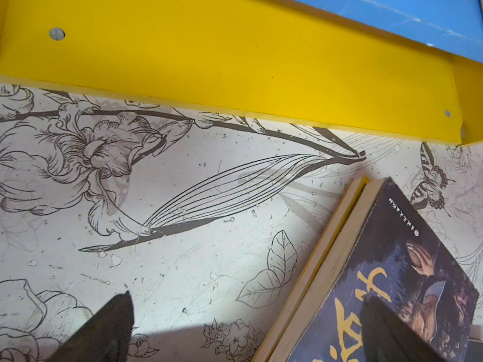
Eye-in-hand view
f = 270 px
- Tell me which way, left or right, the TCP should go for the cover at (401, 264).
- right
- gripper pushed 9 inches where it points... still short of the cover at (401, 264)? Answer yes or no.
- no
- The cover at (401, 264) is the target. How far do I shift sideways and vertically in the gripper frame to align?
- 5.3 inches to the right, 3.5 inches down
